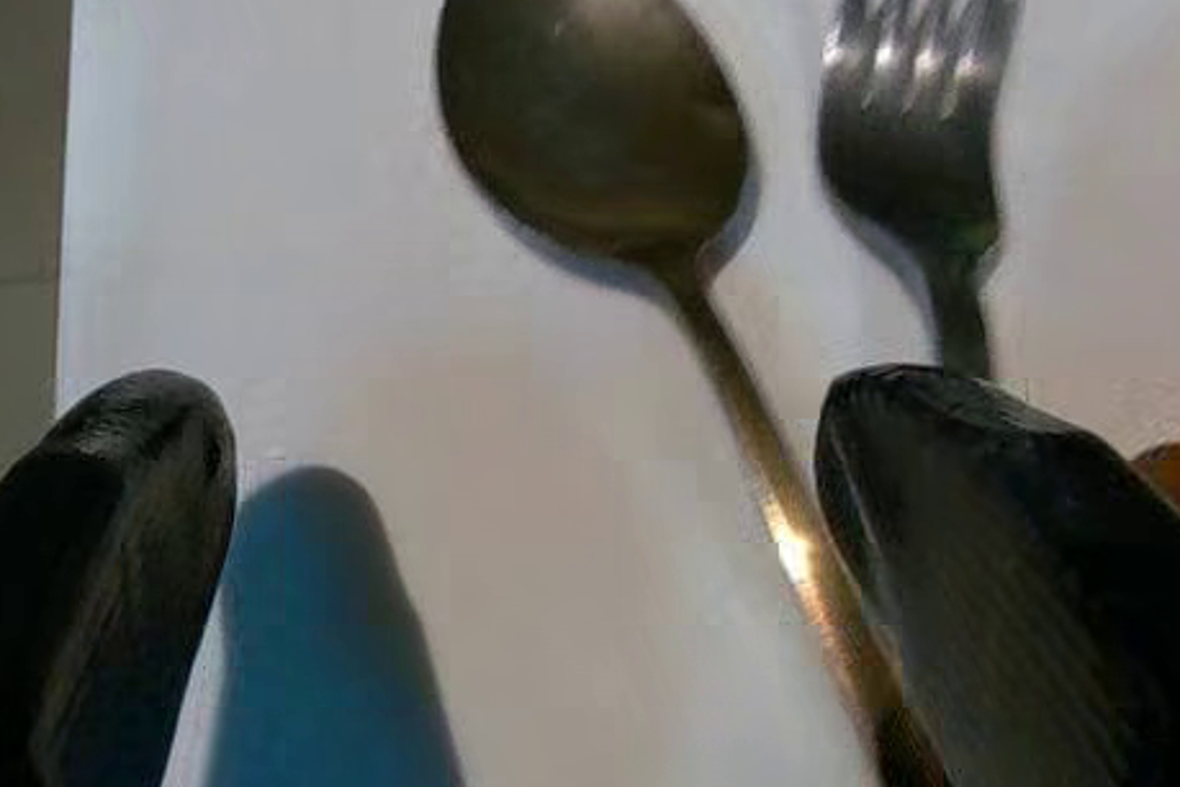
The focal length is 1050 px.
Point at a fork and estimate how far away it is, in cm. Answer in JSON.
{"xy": [908, 73], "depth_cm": 14.4}
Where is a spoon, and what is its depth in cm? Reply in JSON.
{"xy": [595, 119], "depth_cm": 13.8}
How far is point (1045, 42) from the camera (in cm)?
14.9
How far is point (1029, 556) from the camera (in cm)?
6.9
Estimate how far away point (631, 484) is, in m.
0.118
